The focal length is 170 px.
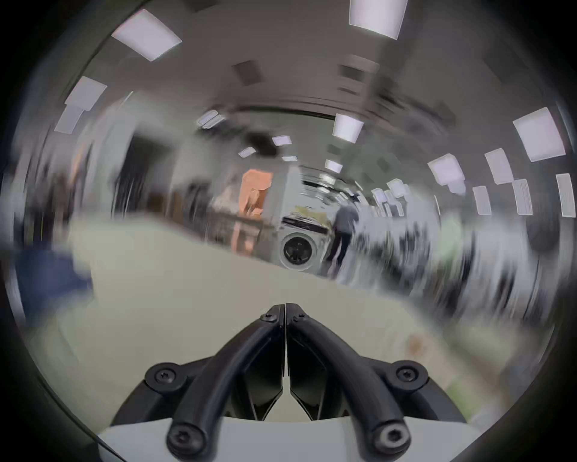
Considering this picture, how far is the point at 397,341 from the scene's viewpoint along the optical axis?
50.0cm

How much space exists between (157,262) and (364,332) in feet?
2.654

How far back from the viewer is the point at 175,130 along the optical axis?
3.965m

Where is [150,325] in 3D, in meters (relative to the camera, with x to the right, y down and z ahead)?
(-0.295, 0.200, 0.249)

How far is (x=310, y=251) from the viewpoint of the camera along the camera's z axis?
81.75 inches

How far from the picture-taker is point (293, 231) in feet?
6.717

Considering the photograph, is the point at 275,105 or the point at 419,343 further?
the point at 275,105

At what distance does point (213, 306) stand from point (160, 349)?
21.1 cm

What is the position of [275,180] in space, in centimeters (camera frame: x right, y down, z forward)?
(-42.0, -163.0, 534.3)

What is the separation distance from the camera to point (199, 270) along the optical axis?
58.1cm

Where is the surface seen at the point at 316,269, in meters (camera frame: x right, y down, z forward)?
(0.340, 0.466, 2.055)

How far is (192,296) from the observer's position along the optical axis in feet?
1.374

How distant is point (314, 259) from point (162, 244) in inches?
66.89

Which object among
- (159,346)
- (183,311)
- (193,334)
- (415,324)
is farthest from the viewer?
(415,324)

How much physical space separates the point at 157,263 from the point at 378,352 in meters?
0.827

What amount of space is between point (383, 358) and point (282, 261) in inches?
68.05

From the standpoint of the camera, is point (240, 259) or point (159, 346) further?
point (240, 259)

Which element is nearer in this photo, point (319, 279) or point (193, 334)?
point (193, 334)

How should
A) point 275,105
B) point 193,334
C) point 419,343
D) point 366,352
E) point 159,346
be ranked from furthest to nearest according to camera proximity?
point 275,105, point 419,343, point 366,352, point 193,334, point 159,346

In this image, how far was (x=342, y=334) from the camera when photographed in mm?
488

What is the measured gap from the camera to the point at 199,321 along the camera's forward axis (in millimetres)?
342

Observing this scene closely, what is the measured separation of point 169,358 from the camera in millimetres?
203

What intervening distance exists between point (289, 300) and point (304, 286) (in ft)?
0.648
